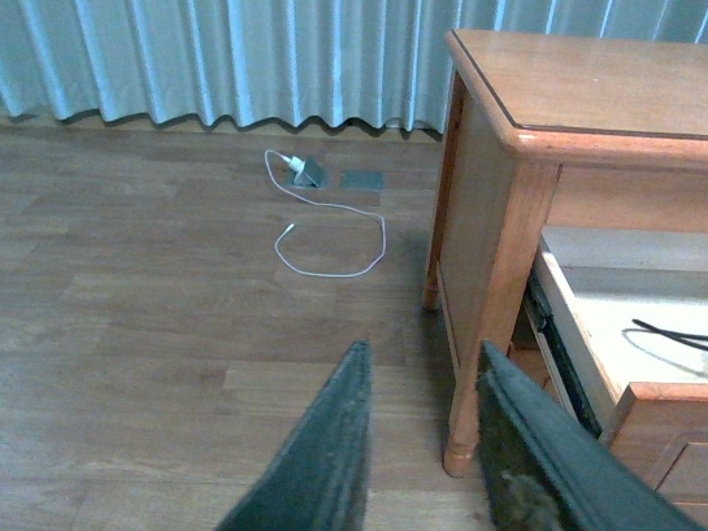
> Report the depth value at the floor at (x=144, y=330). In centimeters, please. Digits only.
94.8
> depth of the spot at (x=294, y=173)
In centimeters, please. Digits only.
149.0
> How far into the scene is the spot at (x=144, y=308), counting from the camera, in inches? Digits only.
39.3
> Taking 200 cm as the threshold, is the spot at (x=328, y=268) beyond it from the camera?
No
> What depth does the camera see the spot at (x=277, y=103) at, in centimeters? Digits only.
171.5
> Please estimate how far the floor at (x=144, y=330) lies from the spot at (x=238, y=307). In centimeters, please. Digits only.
17.2
